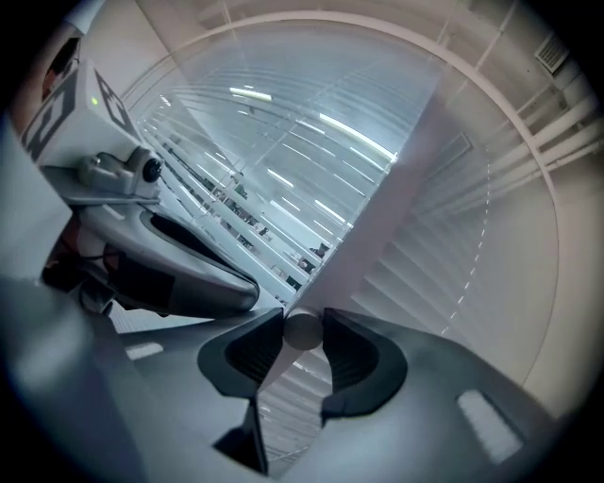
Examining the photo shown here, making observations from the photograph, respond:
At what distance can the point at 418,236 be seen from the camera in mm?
135

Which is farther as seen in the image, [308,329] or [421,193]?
[421,193]

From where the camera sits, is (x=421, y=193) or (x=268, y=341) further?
(x=421, y=193)

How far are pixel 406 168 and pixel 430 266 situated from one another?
0.113 metres

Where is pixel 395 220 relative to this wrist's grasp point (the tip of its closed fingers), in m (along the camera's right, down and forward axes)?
(0.090, -0.070, 0.007)

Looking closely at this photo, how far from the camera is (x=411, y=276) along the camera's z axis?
13.1 centimetres

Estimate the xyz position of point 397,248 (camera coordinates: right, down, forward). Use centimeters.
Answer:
(10.0, 1.0, 13.4)

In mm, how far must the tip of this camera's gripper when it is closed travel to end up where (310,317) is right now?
17

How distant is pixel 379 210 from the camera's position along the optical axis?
4.53 inches

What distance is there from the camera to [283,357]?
111 millimetres

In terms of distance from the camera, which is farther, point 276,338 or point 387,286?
point 387,286

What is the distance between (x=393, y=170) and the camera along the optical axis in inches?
4.58

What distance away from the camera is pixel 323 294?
0.363ft

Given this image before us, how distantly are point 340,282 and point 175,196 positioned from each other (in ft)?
0.774

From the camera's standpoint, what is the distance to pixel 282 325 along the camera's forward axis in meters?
0.092

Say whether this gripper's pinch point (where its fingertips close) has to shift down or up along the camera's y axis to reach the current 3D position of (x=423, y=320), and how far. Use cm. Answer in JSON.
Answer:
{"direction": "down", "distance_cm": 4.2}

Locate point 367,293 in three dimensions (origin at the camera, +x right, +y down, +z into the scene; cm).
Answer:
(6.3, 5.4, 12.8)

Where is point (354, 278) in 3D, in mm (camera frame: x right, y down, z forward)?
(43, 33, 113)

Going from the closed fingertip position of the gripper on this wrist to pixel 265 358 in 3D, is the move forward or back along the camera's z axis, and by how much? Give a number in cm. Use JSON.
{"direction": "back", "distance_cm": 3.4}

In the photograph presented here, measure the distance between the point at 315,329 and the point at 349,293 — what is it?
0.040 metres

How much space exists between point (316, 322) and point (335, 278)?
1.44 inches

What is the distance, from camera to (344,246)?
121mm

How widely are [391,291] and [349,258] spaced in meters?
0.064

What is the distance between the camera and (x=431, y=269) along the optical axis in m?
0.130

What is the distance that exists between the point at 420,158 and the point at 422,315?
17.7 centimetres
